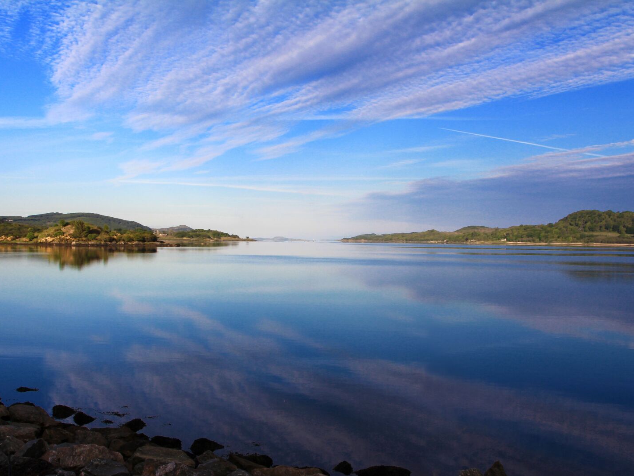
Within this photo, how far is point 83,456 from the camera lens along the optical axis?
15.1 ft

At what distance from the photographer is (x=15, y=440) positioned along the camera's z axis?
16.4 feet

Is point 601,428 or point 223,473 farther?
point 601,428

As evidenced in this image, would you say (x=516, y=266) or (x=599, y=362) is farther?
(x=516, y=266)

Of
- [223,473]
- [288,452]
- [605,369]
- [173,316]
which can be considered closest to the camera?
[223,473]

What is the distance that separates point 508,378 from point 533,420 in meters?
2.10

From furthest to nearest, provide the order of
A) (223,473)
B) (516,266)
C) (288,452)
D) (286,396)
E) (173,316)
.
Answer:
(516,266), (173,316), (286,396), (288,452), (223,473)

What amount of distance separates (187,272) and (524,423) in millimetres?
26913

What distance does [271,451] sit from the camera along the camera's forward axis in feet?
17.9

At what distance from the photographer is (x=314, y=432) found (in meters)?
5.93

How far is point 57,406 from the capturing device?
6431mm

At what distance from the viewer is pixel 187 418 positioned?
250 inches

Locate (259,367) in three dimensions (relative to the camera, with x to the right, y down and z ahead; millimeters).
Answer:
(-1138, 2574, 8753)

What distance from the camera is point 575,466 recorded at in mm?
5307

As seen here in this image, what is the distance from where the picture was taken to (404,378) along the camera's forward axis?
8.34 meters

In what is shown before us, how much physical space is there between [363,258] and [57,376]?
48.9m

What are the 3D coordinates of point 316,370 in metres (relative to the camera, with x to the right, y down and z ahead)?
(-0.01, 2.59, 8.59)

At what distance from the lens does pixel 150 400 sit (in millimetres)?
6986

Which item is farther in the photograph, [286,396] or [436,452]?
[286,396]

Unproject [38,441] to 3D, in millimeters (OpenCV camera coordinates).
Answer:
(-3062, 2245, 4783)

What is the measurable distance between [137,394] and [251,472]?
11.1 ft

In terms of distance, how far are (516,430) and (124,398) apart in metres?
5.96

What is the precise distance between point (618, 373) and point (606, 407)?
2.24 metres
